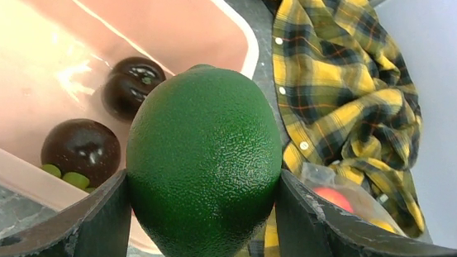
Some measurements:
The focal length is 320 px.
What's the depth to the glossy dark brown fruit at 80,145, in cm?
Maybe 25.8cm.

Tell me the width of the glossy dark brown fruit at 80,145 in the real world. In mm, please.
Maybe 61mm.

